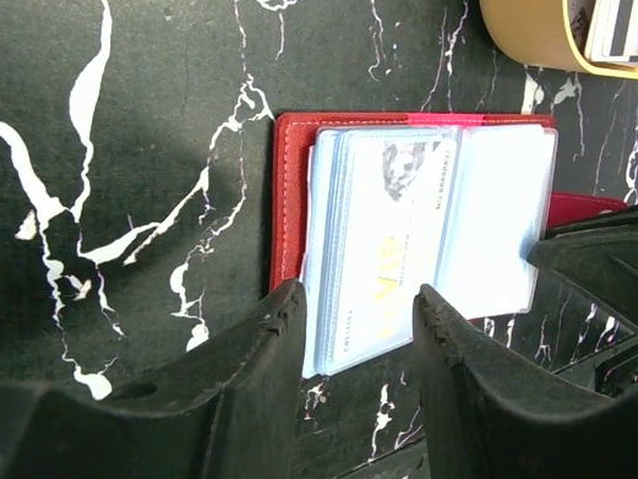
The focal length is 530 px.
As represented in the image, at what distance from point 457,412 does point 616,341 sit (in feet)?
1.362

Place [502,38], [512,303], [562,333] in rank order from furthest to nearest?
[562,333]
[512,303]
[502,38]

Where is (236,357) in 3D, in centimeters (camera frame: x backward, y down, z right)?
(-9.1, 2.0, -1.4)

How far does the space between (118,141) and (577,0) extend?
19.5 cm

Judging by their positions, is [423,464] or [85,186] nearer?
[85,186]

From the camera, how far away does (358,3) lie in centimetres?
17.4

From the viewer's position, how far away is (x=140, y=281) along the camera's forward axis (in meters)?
0.164

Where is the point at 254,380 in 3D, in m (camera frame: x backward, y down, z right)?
(-0.082, 0.021, -0.010)

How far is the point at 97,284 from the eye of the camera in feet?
0.515

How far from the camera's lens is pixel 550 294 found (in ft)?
1.060

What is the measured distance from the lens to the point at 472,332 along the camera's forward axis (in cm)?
10.1

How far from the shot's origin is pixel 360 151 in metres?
0.177

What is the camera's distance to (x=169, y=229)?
0.163 meters

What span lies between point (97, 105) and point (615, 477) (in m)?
0.140

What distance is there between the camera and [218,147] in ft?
0.536

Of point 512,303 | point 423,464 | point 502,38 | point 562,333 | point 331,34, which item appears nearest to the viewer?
point 331,34

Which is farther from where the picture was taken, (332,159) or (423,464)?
(423,464)

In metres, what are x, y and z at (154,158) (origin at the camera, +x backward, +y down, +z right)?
(-0.153, -0.023, -0.046)

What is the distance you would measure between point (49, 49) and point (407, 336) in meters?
0.166

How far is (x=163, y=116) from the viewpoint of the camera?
0.495 ft

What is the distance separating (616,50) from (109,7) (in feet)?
0.700

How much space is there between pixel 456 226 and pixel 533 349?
15.8 cm

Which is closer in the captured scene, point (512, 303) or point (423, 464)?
point (512, 303)
